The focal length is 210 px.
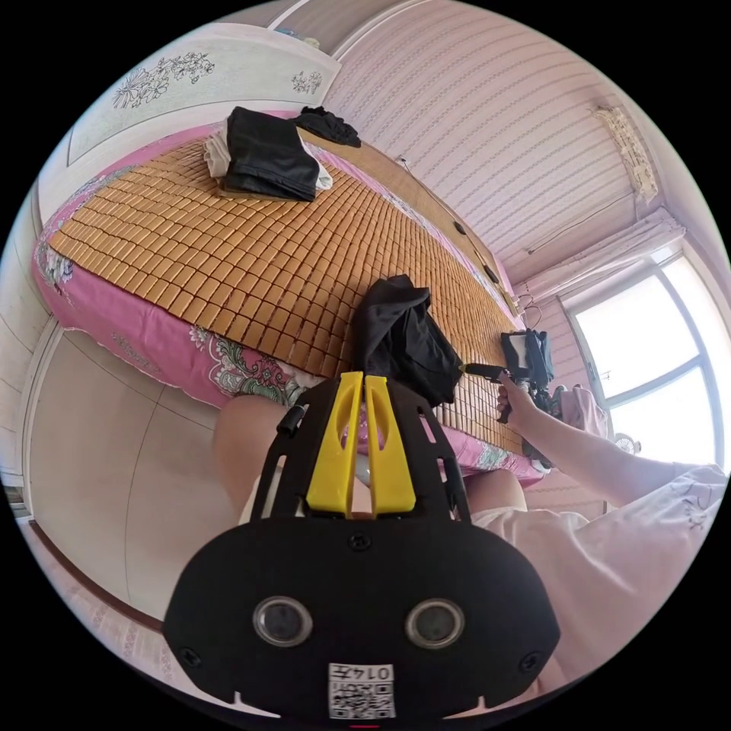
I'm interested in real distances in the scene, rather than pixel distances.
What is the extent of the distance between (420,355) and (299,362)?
22.0 centimetres

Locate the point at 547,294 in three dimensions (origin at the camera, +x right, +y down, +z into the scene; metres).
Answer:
(1.633, -0.714, 1.468)

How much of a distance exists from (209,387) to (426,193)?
1618 mm

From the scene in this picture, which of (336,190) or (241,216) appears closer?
(241,216)

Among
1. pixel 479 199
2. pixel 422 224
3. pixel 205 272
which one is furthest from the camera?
pixel 479 199

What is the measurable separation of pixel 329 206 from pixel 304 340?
0.399 metres

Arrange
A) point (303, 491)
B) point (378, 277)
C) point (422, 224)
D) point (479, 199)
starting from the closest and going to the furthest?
point (303, 491)
point (378, 277)
point (422, 224)
point (479, 199)

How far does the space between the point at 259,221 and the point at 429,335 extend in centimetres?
39.9

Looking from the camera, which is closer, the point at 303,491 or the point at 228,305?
the point at 303,491

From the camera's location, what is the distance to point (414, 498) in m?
0.061

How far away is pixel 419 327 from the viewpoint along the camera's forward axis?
1.311ft

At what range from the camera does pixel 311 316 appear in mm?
309

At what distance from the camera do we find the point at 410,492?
0.204 feet

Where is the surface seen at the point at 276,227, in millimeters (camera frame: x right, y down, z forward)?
(-171, -269, 321)

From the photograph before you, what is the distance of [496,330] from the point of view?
815mm

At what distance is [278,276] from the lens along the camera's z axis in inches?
11.70

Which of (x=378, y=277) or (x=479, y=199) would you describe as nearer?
(x=378, y=277)

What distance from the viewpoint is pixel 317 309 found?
320 millimetres

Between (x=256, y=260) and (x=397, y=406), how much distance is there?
328 mm

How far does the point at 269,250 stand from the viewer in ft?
0.983

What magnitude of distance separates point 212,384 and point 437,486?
0.294 m

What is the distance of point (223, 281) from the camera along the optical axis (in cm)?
24.4

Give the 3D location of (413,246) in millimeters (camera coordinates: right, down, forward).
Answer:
(147, -414, 625)
